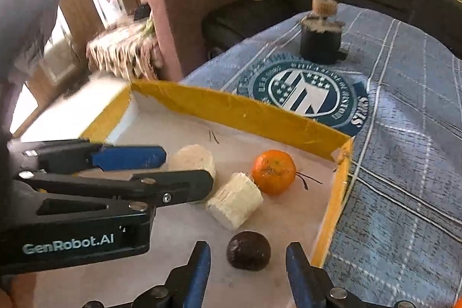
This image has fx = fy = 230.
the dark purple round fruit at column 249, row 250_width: 3 cm
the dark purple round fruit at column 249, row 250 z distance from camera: 15 cm
